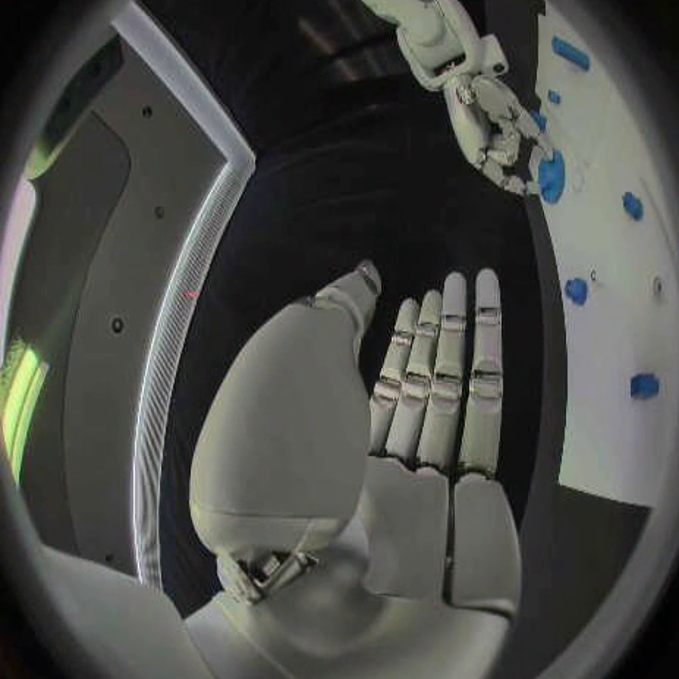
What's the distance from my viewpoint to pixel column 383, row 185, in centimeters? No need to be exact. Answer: About 49 centimeters.
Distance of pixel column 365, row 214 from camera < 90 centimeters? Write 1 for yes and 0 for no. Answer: 1
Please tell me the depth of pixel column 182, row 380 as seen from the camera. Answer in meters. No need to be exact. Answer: Somewhere near 0.81 meters.
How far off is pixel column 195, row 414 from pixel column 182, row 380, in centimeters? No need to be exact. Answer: I get 25 centimeters.
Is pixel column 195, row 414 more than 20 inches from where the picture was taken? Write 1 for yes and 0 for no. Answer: 1
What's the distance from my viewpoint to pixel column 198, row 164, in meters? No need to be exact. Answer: 0.92 meters from the camera.
